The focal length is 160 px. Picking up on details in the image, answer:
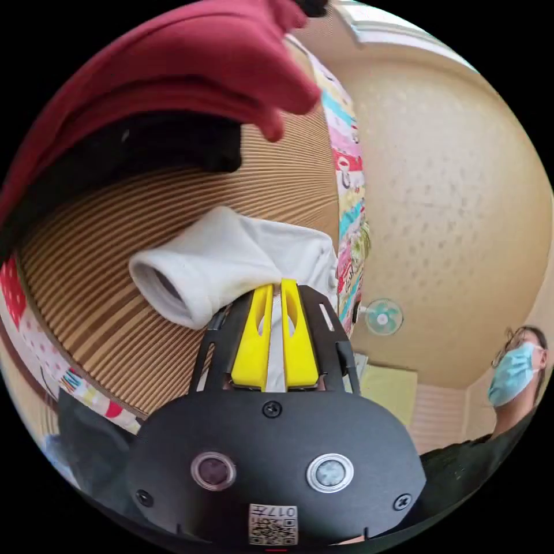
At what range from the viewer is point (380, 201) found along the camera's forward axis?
1169 mm

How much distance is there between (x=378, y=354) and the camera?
2.16 m

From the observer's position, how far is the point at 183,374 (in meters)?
0.21

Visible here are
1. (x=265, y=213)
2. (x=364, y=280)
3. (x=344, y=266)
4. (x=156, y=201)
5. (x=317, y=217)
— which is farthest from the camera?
(x=364, y=280)

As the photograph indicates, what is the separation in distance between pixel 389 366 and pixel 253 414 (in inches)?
122.65

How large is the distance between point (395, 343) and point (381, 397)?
860 millimetres

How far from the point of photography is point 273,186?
0.31 meters

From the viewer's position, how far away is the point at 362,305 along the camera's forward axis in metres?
1.85

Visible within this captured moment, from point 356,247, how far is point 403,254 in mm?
634

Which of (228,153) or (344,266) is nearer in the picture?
(228,153)

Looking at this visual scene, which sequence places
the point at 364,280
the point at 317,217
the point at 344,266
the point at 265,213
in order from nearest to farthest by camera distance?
the point at 265,213 < the point at 317,217 < the point at 344,266 < the point at 364,280

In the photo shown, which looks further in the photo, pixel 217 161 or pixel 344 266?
pixel 344 266

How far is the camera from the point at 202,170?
17.9 centimetres

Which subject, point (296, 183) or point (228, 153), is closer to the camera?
point (228, 153)

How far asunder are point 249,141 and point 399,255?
5.337 ft

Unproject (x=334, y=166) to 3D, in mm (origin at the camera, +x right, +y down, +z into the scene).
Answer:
(237, -505, 580)

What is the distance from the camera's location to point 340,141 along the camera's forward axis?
615mm

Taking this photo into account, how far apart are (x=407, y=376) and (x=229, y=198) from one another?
313.9 cm

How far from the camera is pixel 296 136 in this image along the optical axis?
33.5 centimetres

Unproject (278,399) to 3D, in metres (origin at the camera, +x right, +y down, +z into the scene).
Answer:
(-0.001, 0.042, 0.050)

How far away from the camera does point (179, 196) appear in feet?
0.55

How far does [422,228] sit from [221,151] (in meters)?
1.65

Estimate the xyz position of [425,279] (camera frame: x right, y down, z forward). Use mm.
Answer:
(1477, -31, 1269)
